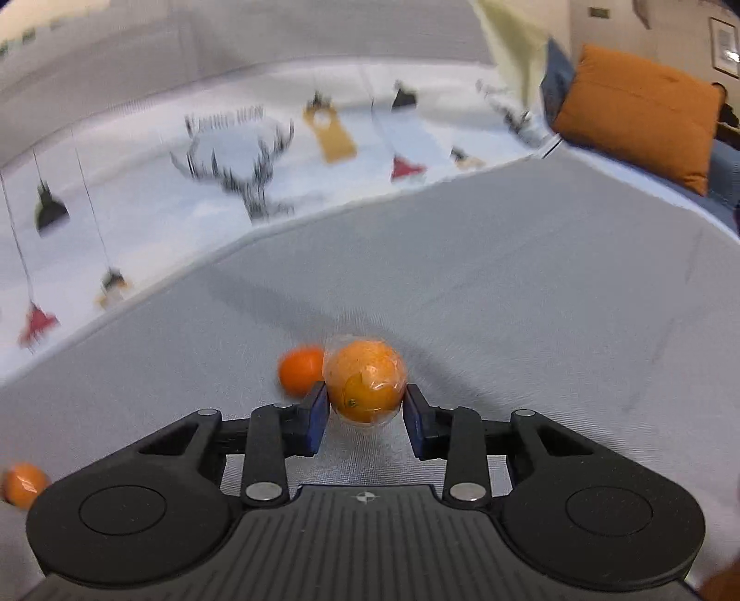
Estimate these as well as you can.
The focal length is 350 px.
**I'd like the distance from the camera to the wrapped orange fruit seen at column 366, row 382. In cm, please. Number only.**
12.8

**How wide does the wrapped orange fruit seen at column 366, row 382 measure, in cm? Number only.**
3.2

